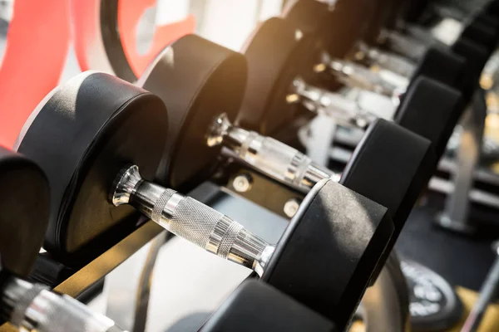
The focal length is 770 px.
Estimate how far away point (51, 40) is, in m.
0.755
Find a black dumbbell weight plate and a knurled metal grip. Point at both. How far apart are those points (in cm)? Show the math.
Black dumbbell weight plate: pixel (91, 157), depth: about 56.6 cm
Knurled metal grip: pixel (190, 219), depth: about 62.7 cm
Gap across the image: about 8.4 cm
Depth gap = 62.7 - 56.6 = 6.1 cm
Distance = sqrt(gap across the image^2 + depth gap^2) = sqrt(8.4^2 + 6.1^2) = 10.4 cm
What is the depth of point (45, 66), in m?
0.761
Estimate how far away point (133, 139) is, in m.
0.612
